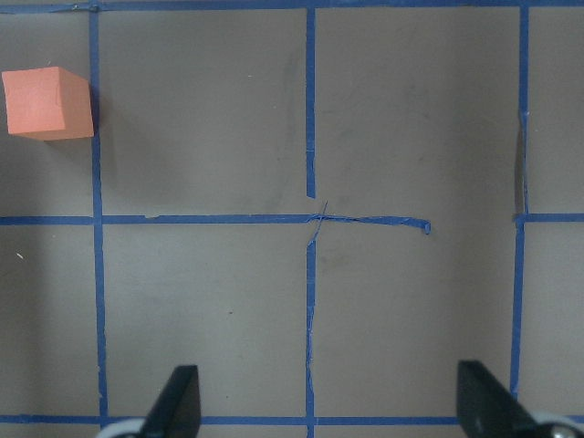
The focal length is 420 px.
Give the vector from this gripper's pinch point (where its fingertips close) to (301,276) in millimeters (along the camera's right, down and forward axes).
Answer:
(-3, 6, 326)

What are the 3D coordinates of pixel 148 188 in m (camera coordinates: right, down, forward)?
(-0.165, -0.037, 0.483)

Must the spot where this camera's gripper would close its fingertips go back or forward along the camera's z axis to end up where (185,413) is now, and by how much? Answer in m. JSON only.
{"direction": "back", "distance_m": 0.032}

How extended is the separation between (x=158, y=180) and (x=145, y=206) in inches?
1.33

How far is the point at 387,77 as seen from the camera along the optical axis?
0.472m

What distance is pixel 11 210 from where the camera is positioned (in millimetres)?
486

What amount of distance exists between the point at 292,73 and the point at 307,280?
23.4 cm

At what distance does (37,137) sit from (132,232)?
140 mm

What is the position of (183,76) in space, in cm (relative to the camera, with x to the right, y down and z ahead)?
(-12.3, -16.2, 47.5)

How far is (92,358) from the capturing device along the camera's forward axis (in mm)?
495

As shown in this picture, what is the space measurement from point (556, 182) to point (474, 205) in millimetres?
95

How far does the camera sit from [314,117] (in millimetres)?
476

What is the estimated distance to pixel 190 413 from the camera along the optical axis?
13.3 cm

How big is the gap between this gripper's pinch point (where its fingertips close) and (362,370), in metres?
0.358

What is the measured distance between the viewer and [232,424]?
0.498m

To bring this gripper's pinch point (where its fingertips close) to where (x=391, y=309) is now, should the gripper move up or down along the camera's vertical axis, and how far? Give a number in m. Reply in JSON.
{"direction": "down", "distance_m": 0.045}

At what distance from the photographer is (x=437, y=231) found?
481 millimetres

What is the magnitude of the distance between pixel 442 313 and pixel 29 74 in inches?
19.93

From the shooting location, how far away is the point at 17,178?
0.484m

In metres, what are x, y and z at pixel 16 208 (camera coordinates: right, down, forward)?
(-0.318, -0.014, 0.486)

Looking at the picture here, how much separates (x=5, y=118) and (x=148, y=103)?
16.7 centimetres

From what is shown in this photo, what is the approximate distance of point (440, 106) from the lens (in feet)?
1.552
